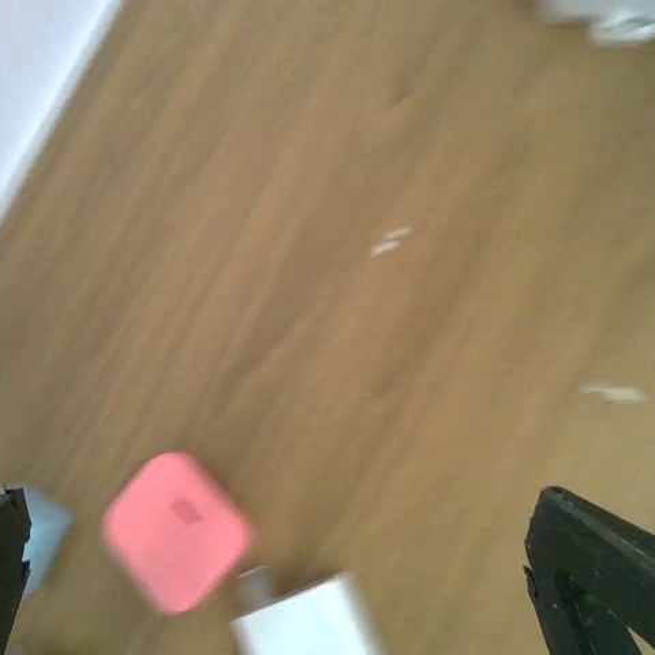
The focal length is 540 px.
- lens-to-pink rounded block distance: 10.2 inches
- the pink rounded block breadth: 2.4 inches
